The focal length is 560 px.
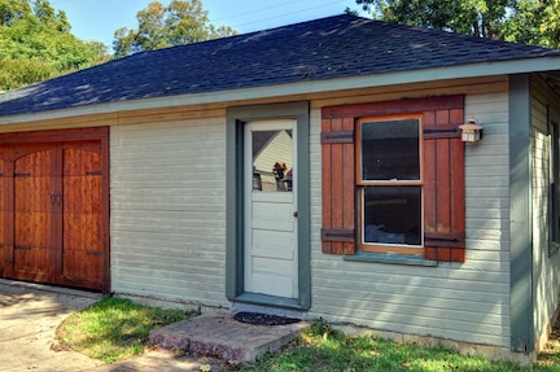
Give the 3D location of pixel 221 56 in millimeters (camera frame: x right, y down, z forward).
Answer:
(-866, -1898, 8127)

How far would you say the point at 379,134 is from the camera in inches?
218

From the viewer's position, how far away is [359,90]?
18.0 feet

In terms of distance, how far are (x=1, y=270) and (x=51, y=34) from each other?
99.2ft

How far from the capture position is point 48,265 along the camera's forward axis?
26.7 ft

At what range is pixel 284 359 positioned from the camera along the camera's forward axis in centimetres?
475

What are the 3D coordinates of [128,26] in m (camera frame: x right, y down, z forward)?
(-11.10, -11.72, 40.43)

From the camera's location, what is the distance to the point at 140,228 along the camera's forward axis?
23.2 ft

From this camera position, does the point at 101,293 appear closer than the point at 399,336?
No

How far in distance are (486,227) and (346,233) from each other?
1.30 metres

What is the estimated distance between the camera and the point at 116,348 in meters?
5.30

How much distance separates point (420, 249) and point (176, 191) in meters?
3.00

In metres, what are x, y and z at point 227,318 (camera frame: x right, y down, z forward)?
(-0.56, 1.39, 5.92)

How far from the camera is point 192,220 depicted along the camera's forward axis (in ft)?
21.8

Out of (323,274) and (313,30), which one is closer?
(323,274)

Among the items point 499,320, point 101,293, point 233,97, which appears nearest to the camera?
point 499,320

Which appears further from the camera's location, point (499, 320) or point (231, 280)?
point (231, 280)

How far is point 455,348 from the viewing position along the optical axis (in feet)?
16.6

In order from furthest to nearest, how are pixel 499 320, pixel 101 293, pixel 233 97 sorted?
pixel 101 293
pixel 233 97
pixel 499 320

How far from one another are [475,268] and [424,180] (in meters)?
0.89

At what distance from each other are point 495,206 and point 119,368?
138 inches

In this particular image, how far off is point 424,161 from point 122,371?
10.6ft

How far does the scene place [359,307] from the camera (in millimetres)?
5539
